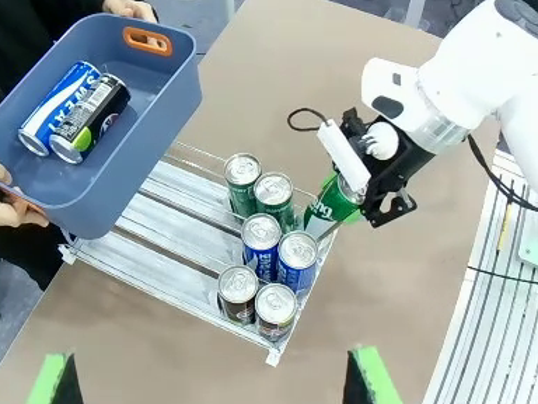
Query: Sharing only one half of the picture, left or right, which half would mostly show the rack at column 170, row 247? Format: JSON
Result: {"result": "left"}
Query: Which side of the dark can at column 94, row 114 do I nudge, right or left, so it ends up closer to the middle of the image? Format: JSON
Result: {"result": "left"}
